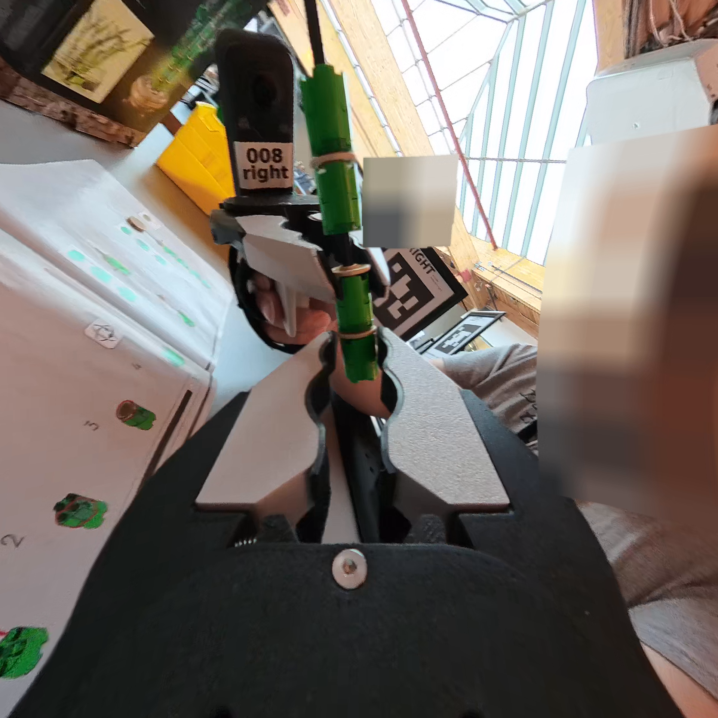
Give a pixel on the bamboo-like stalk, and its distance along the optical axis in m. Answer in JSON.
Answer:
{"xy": [336, 175], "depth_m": 0.104}

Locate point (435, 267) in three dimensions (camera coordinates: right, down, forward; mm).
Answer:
(194, -234, 767)

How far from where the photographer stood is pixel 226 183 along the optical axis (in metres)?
0.463

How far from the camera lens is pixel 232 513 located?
0.063 meters

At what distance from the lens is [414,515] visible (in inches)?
2.79

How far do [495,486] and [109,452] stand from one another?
0.172 metres

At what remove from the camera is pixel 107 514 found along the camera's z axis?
0.431ft

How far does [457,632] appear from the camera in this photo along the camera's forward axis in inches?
1.70

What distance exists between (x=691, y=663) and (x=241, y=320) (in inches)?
19.03

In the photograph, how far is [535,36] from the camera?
4742 mm

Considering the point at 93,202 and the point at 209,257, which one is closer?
the point at 93,202

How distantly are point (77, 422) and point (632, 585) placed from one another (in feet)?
1.469

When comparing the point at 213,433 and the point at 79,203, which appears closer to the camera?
the point at 213,433

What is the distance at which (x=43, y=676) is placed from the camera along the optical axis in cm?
4.3

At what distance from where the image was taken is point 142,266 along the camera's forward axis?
25.8 centimetres

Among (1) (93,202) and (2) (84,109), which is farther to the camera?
(2) (84,109)

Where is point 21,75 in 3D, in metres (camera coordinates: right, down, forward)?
(-0.261, -0.219, 0.233)

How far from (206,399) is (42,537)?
10.6 cm
